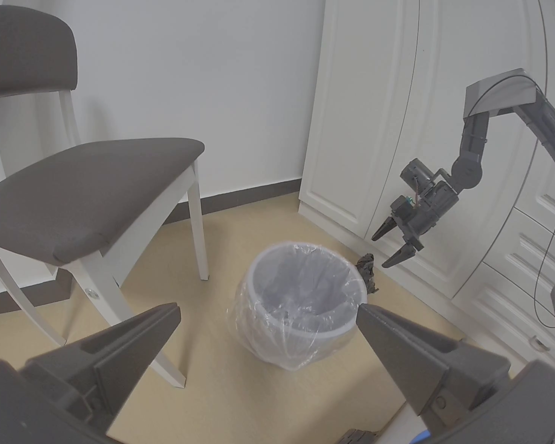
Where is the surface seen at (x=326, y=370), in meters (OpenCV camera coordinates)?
(0.127, 0.374, 0.417)

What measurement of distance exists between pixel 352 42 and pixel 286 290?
86.1cm

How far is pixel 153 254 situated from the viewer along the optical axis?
0.661 m

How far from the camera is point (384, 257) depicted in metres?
0.710

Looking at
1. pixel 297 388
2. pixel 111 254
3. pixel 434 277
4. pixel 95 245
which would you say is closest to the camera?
pixel 95 245

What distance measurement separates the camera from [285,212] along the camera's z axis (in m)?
1.049

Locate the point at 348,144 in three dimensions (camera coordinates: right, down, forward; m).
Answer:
(0.275, -0.296, 0.694)

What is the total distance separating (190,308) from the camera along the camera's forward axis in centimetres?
51.4

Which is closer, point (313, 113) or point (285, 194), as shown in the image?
point (313, 113)

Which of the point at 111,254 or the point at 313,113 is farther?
the point at 313,113

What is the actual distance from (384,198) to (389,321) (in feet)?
2.200

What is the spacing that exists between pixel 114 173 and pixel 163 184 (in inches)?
2.73

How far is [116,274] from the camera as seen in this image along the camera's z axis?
157mm

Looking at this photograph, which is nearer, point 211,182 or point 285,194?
point 211,182

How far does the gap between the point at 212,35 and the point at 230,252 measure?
85.9cm

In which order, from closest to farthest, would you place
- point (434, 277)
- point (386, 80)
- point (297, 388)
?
point (297, 388)
point (386, 80)
point (434, 277)

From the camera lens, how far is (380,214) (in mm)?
671

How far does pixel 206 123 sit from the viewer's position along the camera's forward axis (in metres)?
0.719

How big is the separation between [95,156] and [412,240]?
0.613m

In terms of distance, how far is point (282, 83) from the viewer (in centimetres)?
82.3

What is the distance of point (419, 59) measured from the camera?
0.392m

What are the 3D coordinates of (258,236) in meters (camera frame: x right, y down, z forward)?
(-0.082, 0.065, 0.843)

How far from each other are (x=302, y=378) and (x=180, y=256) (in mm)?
571
